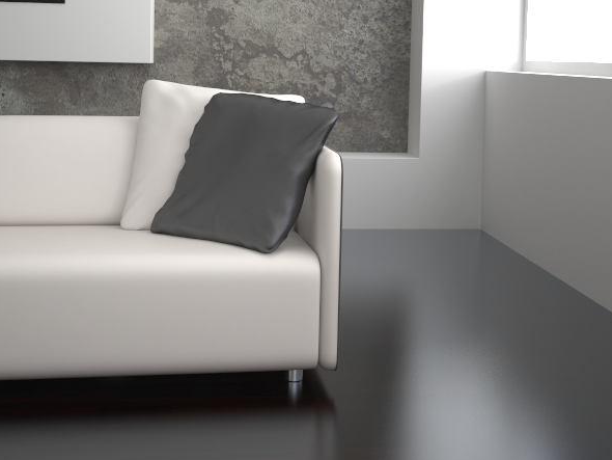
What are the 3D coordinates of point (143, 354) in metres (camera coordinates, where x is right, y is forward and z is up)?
(-0.43, 2.51, -0.33)

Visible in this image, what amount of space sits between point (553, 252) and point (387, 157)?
1.24m

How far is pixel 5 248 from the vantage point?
2.54 m

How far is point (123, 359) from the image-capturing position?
2501 mm

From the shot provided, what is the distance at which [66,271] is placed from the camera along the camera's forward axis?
244 centimetres

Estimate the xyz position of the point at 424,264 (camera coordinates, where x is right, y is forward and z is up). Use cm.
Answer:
(54, 419, -15)

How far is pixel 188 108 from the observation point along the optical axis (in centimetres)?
297

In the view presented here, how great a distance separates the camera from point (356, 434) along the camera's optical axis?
234 cm

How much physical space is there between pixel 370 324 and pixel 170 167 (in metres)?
0.91

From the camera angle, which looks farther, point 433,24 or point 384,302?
point 433,24

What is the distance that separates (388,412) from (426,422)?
11cm

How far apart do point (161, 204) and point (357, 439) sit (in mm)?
1016

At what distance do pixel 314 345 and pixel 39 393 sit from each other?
0.76m

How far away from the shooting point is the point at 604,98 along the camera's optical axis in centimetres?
347

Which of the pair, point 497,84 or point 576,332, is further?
point 497,84

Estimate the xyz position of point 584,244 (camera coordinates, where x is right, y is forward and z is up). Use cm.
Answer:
(112, 370, -6)

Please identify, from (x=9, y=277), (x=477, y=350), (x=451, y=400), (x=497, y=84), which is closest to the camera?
(x=9, y=277)

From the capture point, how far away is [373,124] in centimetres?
517

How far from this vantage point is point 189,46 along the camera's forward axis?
497cm

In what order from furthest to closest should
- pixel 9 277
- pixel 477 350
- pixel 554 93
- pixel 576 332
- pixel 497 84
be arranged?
pixel 497 84 → pixel 554 93 → pixel 576 332 → pixel 477 350 → pixel 9 277

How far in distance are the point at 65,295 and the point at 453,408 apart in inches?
42.2

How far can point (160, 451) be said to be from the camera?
223 cm

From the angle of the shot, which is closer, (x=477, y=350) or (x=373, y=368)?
(x=373, y=368)
